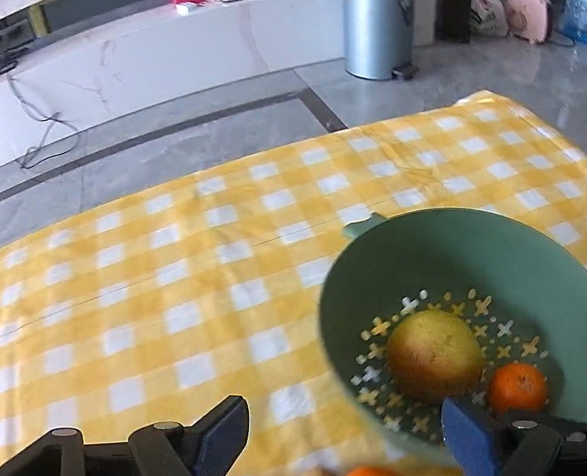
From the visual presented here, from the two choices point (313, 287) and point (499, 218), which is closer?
point (499, 218)

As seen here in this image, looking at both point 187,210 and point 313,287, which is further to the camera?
point 187,210

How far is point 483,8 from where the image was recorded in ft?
5.89

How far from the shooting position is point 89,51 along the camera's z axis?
141.2 cm

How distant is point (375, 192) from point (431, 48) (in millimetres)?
1593

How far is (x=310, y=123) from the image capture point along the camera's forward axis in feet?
4.63

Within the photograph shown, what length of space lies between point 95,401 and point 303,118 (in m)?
1.22

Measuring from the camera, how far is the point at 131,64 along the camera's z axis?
1.50 meters

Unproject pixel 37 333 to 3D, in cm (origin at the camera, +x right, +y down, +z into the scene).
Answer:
(-25.4, 8.5, 40.4)

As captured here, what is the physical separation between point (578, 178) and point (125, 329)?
0.52 meters

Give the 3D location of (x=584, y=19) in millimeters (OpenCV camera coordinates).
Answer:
(1420, -1177, 1860)

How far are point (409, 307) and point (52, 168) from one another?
4.691 feet

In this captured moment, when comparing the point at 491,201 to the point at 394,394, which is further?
the point at 491,201

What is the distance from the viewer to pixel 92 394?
1.150 feet

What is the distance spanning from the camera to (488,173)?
1.629ft

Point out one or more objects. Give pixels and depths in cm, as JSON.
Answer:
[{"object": "yellow-green pear", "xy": [434, 354], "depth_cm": 28.8}, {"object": "cloth", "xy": [92, 314], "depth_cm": 41.3}, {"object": "small orange", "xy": [517, 389], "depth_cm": 27.5}, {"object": "metal bin", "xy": [380, 19], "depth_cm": 144.0}, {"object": "green colander", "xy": [544, 276], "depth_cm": 32.0}]

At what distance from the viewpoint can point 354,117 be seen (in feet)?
4.64

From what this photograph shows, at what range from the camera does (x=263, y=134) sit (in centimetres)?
139.3
